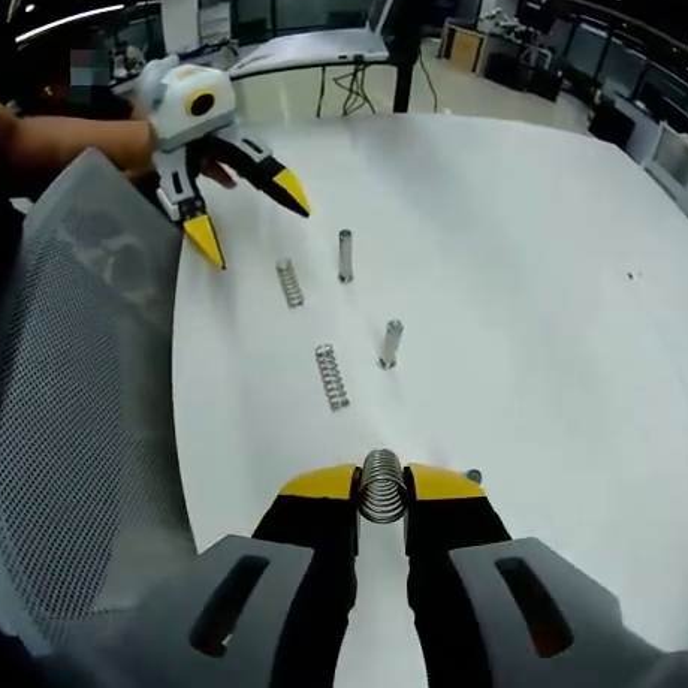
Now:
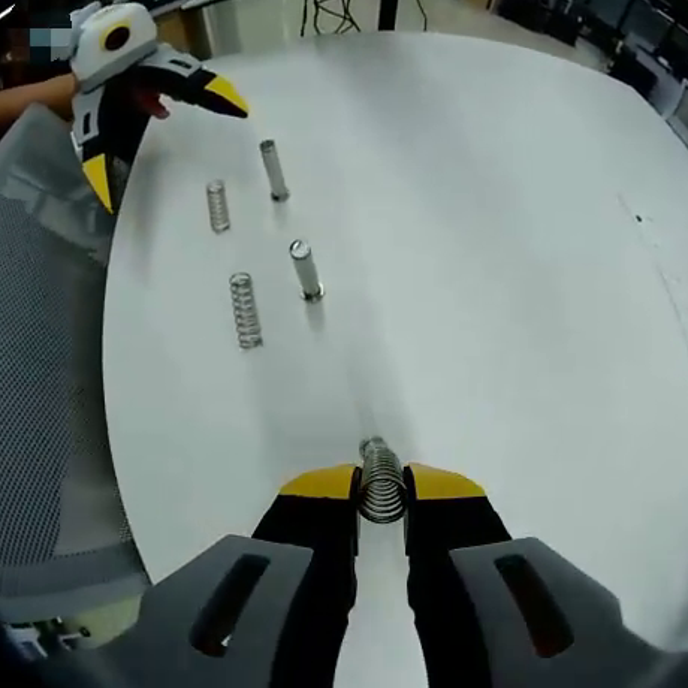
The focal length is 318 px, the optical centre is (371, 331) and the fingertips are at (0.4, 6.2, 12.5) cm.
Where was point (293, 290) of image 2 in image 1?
[370, 358]
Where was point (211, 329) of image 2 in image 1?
[299, 392]
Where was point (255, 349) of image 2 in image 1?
[342, 410]
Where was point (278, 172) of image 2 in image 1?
[348, 258]
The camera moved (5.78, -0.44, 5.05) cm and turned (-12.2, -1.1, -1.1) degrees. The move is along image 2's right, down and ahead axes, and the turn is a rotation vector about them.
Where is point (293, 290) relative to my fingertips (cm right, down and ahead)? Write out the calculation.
Match in image 1: (370, 358)
Lens distortion: small
Corrected for the turn = (370, 358) rotated by (12.2, 1.1, 1.1) degrees = (376, 290)
Shift in x = 376 − 293 = 83 px
Pixels from centre = 376 − 371 = 5 px
Depth = (focal length × move right − pixels from centre × move ahead) ÷ shift = (318 × 5.78 − 5 × 5.05) ÷ 83 = (1838.04 − 25.25) ÷ 83 = 1812.79 ÷ 83 = 21.8 cm
Right of the camera ≈ -5.5 cm
Down from the camera ≈ -2.9 cm
From the fingertips = (right, down, depth) − fingertips = (-5.5, -2.9, 21.8) − (0.4, 6.2, 12.5) = (-5.9, -9.1, 9.3) cm
Between the fingers? no
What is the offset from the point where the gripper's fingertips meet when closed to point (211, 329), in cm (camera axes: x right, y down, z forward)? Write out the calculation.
Match in image 1: (299, 392)
Lens distortion: too large to triangulate
Depth by eye ≈ 20.3 cm
Right of the camera ≈ -11.2 cm
Down from the camera ≈ -0.1 cm
From the fingertips = (right, down, depth) − fingertips = (-11.2, -0.1, 20.3) − (0.4, 6.2, 12.5) = (-11.6, -6.3, 7.8) cm
Between the fingers? no
